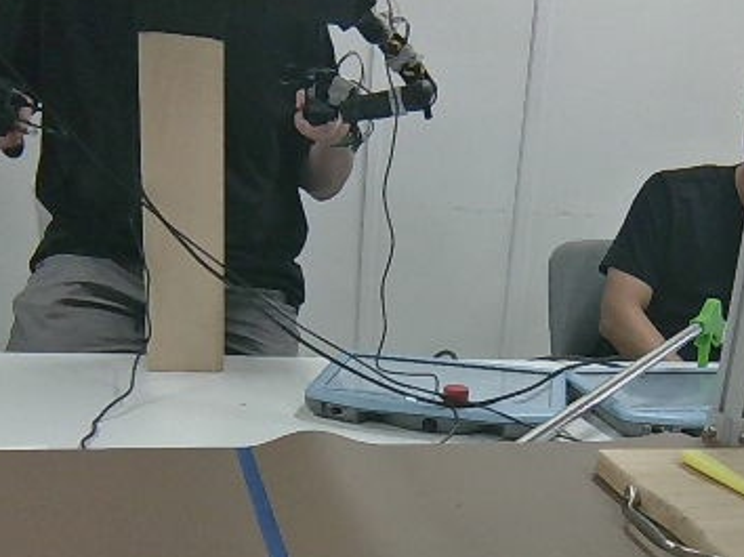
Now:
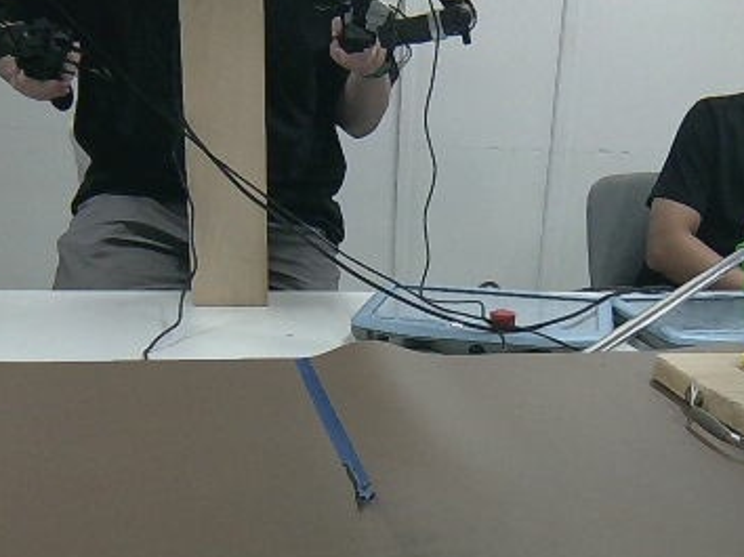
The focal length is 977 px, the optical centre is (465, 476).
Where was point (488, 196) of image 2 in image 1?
[452, 255]
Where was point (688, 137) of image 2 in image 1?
[641, 211]
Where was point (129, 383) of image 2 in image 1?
[63, 478]
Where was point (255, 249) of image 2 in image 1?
[211, 316]
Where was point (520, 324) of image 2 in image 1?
[472, 399]
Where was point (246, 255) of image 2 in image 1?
[202, 322]
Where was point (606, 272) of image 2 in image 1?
[567, 336]
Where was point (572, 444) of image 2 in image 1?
[509, 548]
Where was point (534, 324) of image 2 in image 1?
[487, 399]
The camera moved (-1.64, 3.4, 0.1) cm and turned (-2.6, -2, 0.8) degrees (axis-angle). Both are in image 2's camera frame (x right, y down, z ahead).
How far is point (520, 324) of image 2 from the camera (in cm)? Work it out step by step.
Same point in image 1: (472, 399)
Lens distortion: small
With the camera's turn undone = (472, 399) rotated by (2.6, 2, -0.8) degrees = (505, 354)
Disparity in y = 354 − 324 = 30 px
Pixels from centre = 354 − 476 = -122 px
Depth = (focal length × move down − pixels from centre × move ahead) ÷ disparity = (977 × 3.4 − (-122) × 0.1) ÷ 30 = (3321.8 − (-12.2)) ÷ 30 = 3334 ÷ 30 = 111.1 cm
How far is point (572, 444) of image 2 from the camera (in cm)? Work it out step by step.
Same point in image 1: (509, 548)
Lens distortion: small
With the camera's turn undone = (509, 548) rotated by (2.6, 2, -0.8) degrees = (544, 503)
Disparity in y = 503 − 444 = 59 px
Pixels from centre = 503 − 476 = 27 px
Depth = (focal length × move down − pixels from centre × move ahead) ÷ disparity = (977 × 3.4 − 27 × 0.1) ÷ 59 = (3321.8 − 2.7) ÷ 59 = 3319.1 ÷ 59 = 56.3 cm
